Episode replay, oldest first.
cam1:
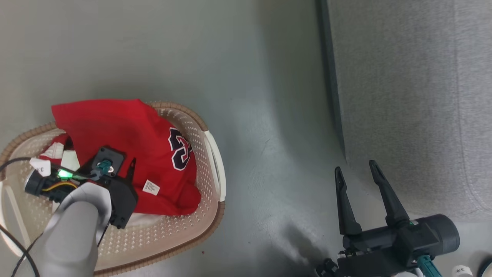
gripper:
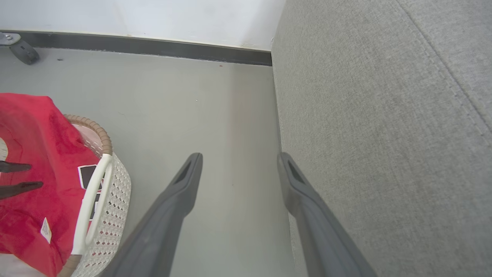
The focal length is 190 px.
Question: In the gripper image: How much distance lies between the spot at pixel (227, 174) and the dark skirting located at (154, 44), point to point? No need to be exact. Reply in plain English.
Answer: Roughly 41 cm.

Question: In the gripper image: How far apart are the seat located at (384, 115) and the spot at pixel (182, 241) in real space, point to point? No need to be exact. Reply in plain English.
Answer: They're about 35 cm apart.

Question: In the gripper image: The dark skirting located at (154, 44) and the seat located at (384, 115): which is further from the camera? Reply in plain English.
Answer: The dark skirting is the farther one.

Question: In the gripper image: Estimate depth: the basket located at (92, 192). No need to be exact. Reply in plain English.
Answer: Roughly 19 cm from the viewpoint.

